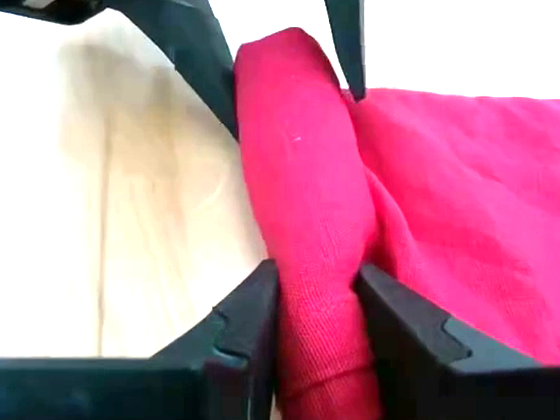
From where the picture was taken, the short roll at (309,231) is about 10 centimeters away.
